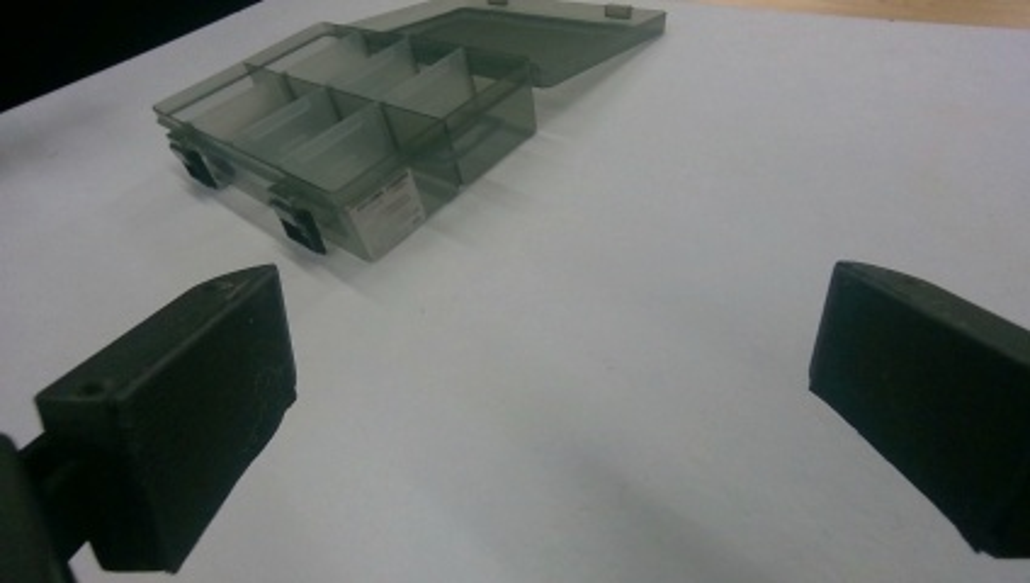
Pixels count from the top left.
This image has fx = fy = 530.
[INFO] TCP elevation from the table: 68 millimetres
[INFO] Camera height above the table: 155 millimetres
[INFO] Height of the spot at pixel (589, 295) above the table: 0 millimetres
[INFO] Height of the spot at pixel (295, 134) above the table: 27 millimetres
